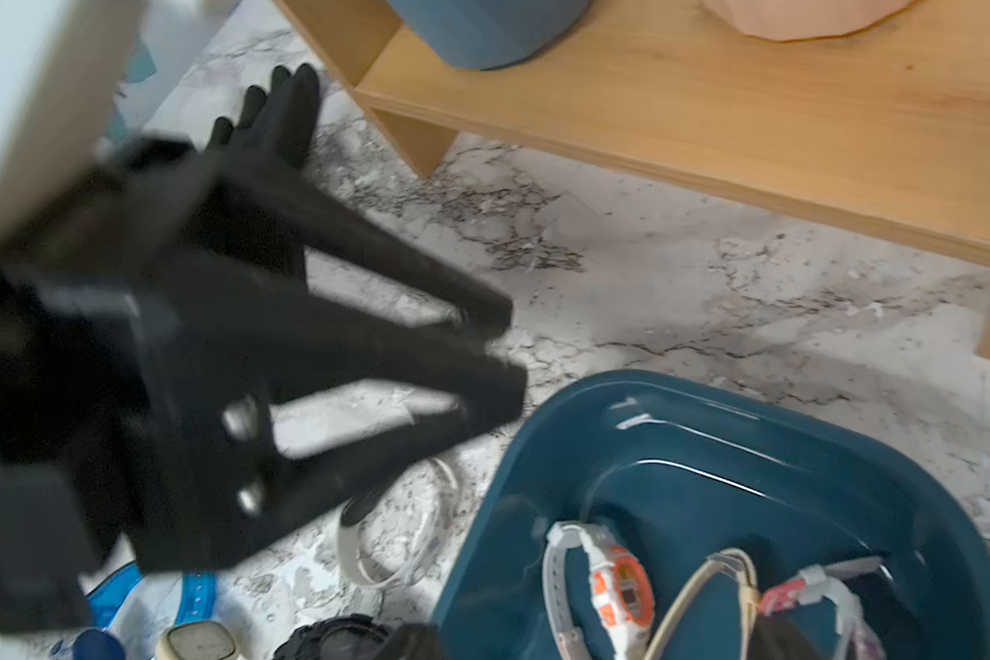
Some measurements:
<question>Would the horizontal pixel coordinate of the centre be smaller than that of the beige square-faced watch at pixel (194, 652)?
(A) yes (B) no</question>
<answer>B</answer>
<question>Would shifting the beige square-faced watch at pixel (194, 652) a little to the right in the picture bring it closer to the white-strapped watch at pixel (619, 583) there?
(A) no (B) yes</question>
<answer>B</answer>
<question>With x increasing rightward, is the step dx from the blue watch at pixel (89, 656) to the image centre positive?
(A) no (B) yes</question>
<answer>B</answer>
<question>Sliding the white-strapped watch at pixel (619, 583) toward the blue watch at pixel (89, 656)? Push it left or right, as the camera sees it?
(A) right (B) left</question>
<answer>B</answer>
